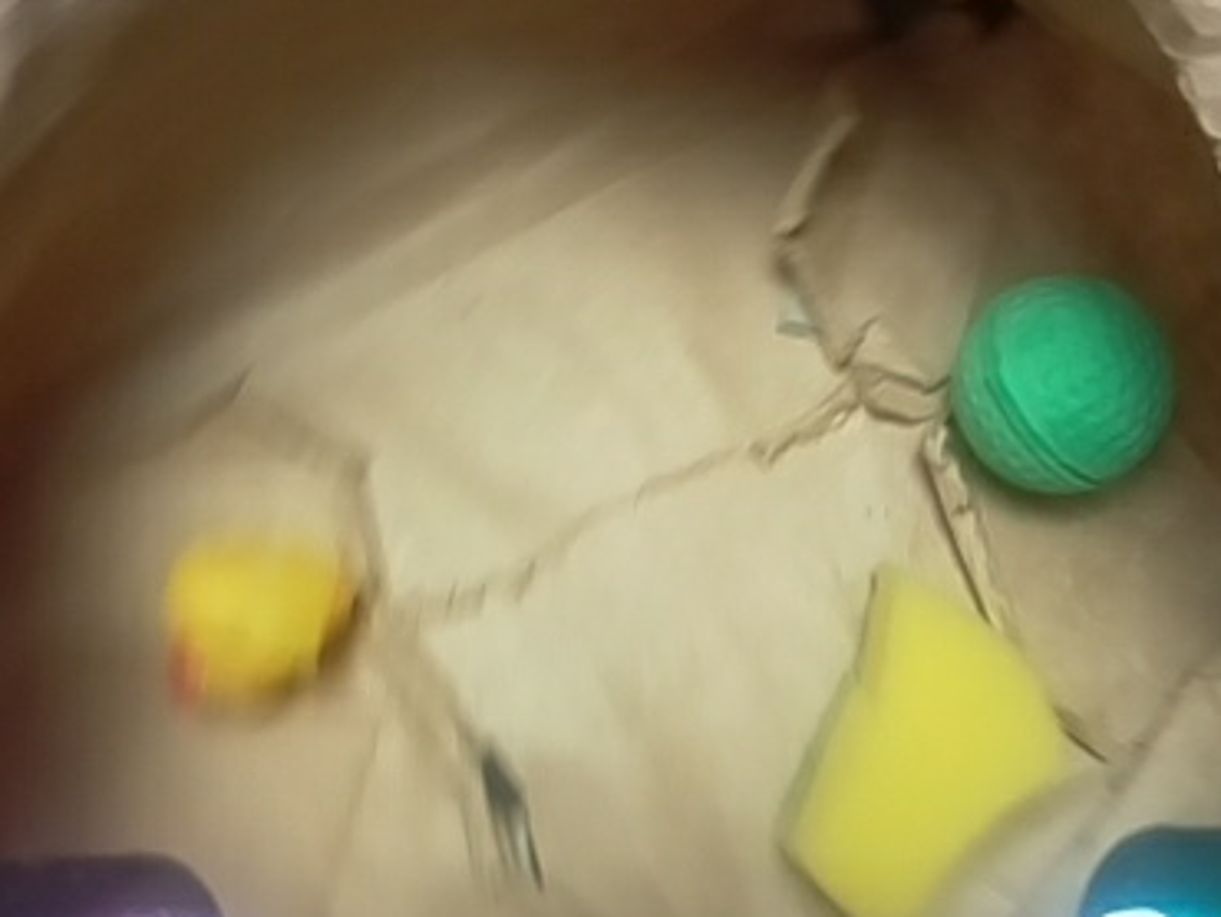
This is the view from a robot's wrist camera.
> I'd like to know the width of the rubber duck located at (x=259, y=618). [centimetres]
Approximately 3.7 cm.
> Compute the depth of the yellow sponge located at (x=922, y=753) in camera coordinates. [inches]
It's about 7.7 in away.
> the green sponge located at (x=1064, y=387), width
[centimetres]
About 4.0 cm.
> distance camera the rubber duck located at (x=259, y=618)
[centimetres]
The depth is 20.5 cm.
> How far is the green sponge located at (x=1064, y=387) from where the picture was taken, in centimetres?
It's roughly 19.5 cm from the lens.
